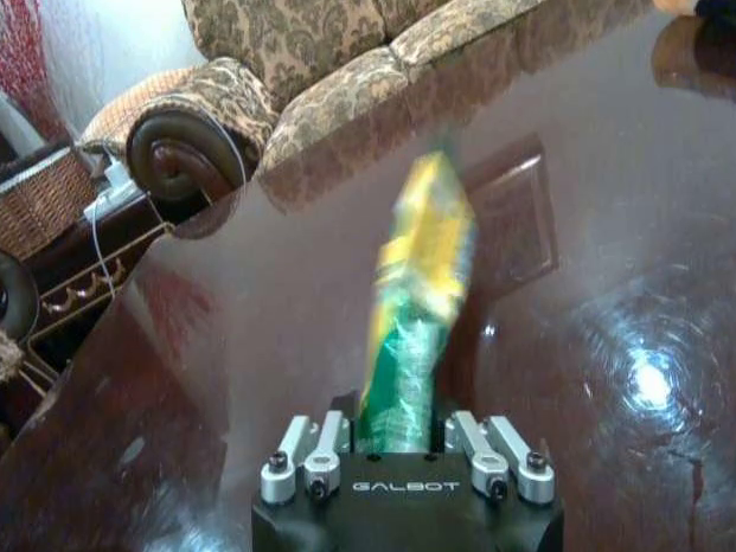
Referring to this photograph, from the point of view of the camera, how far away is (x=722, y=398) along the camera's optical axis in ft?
0.540

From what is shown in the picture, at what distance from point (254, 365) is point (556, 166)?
11.78 inches

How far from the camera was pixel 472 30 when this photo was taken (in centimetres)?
107.1

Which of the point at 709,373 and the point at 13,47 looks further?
the point at 13,47

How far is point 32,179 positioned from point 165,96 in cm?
58.6

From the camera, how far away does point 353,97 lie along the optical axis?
3.800ft

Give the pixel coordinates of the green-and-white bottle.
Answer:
(420, 312)

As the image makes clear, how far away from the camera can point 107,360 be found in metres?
0.495

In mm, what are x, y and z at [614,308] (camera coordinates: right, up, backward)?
(140, -14, -217)

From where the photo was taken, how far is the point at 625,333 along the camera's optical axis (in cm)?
20.5

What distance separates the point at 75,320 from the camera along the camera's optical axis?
4.781 ft

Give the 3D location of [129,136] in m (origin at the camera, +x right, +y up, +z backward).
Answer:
(-0.710, 0.311, -1.156)

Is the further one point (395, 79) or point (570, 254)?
point (395, 79)

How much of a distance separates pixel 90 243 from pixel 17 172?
0.299 metres

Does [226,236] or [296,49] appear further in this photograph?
[296,49]

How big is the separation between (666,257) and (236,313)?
0.383 metres

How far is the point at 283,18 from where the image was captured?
1.571 meters

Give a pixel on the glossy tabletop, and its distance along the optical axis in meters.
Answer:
(607, 265), 0.239 meters

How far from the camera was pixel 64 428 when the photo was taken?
0.421 meters
